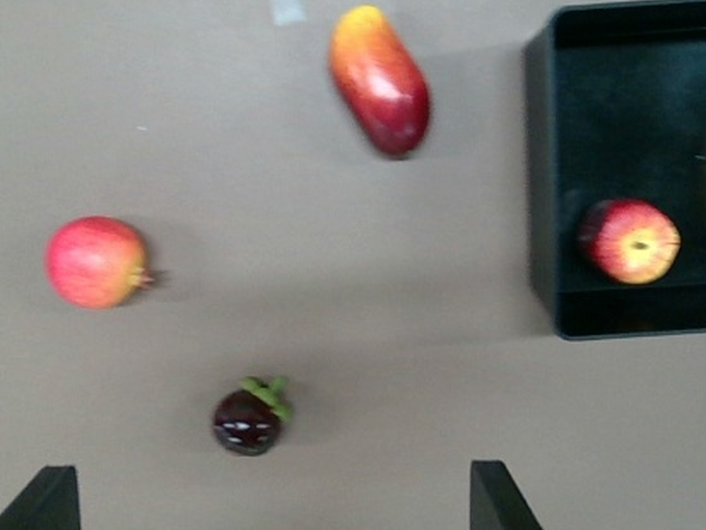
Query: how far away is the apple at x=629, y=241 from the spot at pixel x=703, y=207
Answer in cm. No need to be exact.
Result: Looks like 11cm.
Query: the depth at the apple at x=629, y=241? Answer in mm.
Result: 526mm.
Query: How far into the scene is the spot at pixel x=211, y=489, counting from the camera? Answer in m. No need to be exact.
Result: Maybe 0.63m.
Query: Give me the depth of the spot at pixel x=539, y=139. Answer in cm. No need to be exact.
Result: Roughly 52cm.
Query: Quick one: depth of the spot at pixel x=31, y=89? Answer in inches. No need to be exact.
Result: Roughly 22in from the viewpoint.
